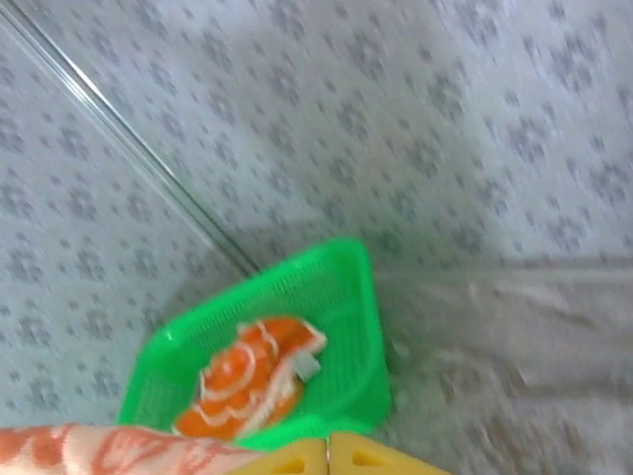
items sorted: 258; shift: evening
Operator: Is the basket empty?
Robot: No, there is something inside it.
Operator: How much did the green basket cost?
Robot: I can't tell its price from the photo.
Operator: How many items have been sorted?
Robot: 258 items.
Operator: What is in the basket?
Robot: An orange-and-white soft item.
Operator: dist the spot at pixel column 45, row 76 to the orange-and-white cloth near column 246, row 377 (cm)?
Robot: Around 49.1 cm.
